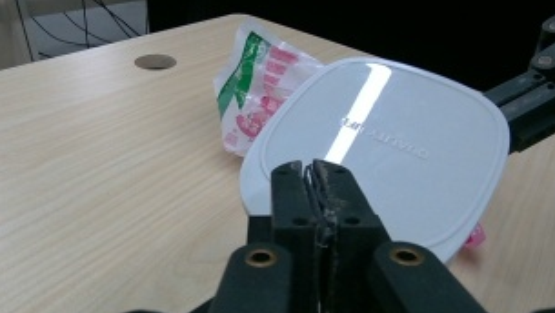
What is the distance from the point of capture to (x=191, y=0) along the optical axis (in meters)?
1.361

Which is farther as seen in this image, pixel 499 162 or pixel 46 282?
pixel 46 282

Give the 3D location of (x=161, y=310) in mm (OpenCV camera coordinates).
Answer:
(-63, 83, 210)

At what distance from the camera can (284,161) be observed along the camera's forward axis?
0.480 ft

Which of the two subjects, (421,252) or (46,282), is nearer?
(421,252)

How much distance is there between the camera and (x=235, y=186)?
0.302m

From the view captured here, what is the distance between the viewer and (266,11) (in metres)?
1.197

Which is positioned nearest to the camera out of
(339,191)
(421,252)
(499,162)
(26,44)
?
(421,252)

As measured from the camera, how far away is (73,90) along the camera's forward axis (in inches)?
15.78

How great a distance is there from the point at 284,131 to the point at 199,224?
133mm

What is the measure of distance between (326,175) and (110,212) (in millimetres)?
204

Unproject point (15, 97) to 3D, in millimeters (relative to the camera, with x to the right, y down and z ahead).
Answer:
(-250, -56, 375)

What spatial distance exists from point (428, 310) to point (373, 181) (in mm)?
78

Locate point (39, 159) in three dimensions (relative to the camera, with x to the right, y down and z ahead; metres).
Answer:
(-0.184, 0.002, 0.303)

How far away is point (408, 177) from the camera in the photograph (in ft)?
0.428

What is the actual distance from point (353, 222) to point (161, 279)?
0.576ft

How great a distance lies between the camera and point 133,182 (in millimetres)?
292

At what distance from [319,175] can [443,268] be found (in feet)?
0.165

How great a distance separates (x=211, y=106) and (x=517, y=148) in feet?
0.972

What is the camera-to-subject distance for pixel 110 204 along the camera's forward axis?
0.271 metres

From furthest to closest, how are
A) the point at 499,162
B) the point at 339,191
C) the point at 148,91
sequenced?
the point at 148,91 > the point at 499,162 > the point at 339,191

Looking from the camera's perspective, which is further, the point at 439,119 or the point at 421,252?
the point at 439,119

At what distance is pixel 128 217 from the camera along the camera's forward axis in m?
0.263
